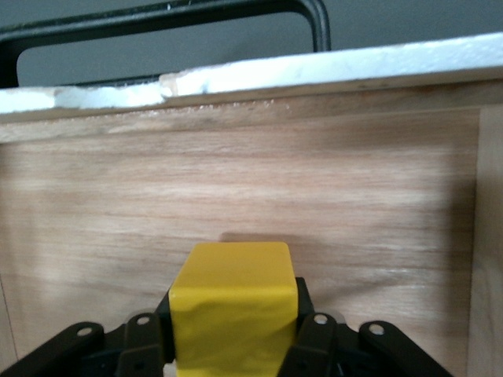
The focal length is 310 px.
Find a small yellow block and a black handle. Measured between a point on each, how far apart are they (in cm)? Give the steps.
Small yellow block: pixel (233, 292), depth ≈ 11.8 cm
Black handle: pixel (18, 38), depth ≈ 14.0 cm
Offset across the image ≈ 15.0 cm
Depth offset = 14.0 - 11.8 = 2.2 cm
Straight-line distance = √(offset across the image² + depth offset²) = √(15.0² + 2.2²) = 15.2 cm
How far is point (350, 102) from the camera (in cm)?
11.9
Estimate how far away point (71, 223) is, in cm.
19.0
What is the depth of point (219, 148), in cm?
16.6
